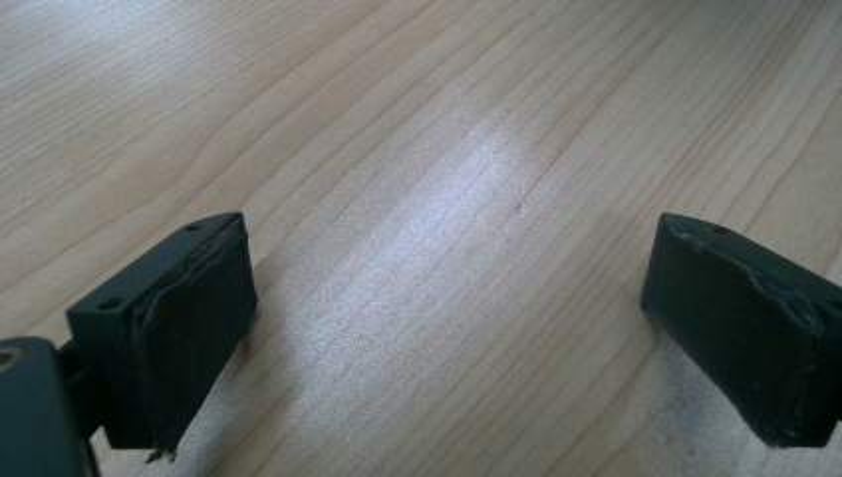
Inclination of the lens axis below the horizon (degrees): 67°
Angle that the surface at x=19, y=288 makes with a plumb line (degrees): 90°
